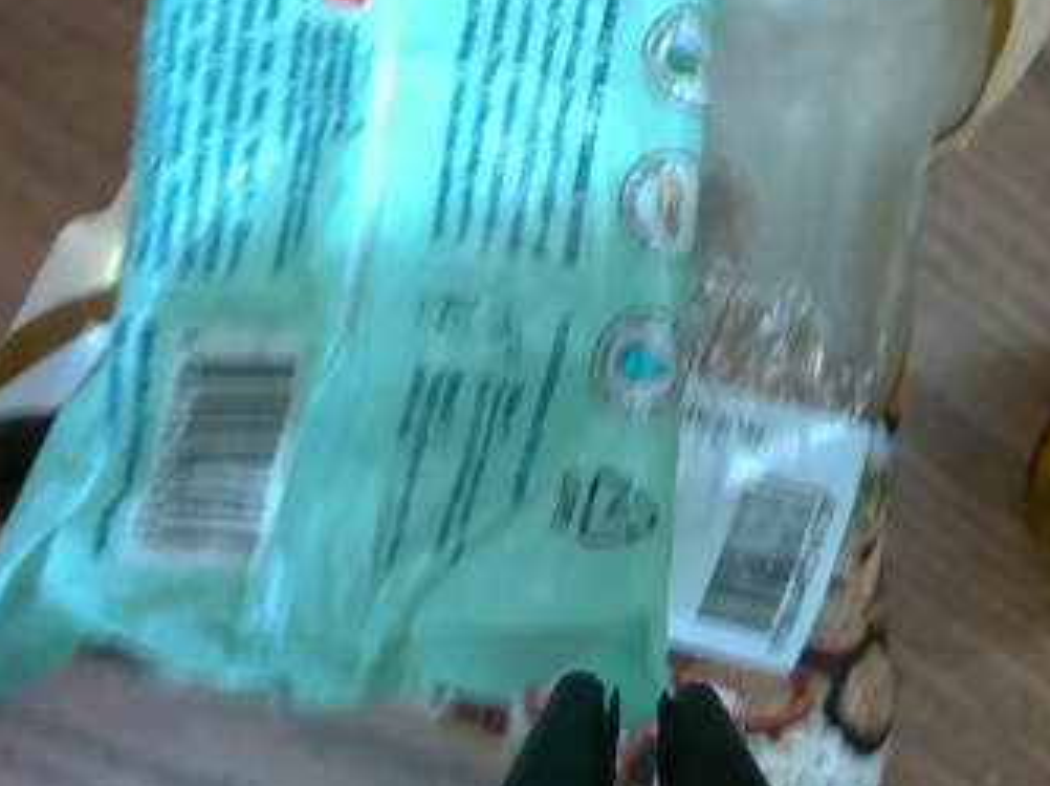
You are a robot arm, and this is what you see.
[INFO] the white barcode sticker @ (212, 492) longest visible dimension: 2.7 cm
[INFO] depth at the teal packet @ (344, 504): 11.6 cm
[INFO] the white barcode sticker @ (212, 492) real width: 1.3 cm
